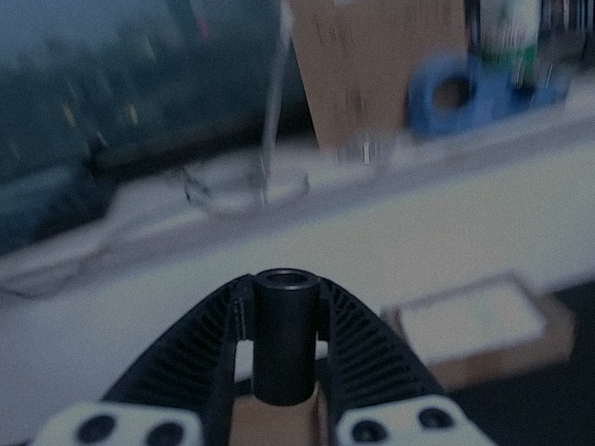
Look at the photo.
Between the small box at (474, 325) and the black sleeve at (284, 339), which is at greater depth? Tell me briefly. The small box, I'd say.
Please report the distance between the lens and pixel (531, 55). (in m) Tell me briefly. 0.702 meters or so.
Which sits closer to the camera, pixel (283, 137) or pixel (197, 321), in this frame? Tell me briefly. Pixel (197, 321), it seems.
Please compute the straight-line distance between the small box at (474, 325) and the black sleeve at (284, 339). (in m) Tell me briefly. About 0.480 meters, straight-line.
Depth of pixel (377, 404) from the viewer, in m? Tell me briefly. 0.082 meters, roughly.
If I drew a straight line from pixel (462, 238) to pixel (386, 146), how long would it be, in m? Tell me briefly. Approximately 0.195 meters.
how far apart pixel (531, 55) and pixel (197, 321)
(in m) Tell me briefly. Best guess: 0.785 meters.
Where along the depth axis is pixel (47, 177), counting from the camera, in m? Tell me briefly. 0.892 meters, roughly.
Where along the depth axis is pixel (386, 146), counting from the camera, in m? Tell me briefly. Its depth is about 0.693 meters.
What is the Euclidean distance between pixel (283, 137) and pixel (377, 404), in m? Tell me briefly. My estimate is 0.813 meters.
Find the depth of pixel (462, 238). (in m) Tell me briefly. I'd say 0.597 meters.
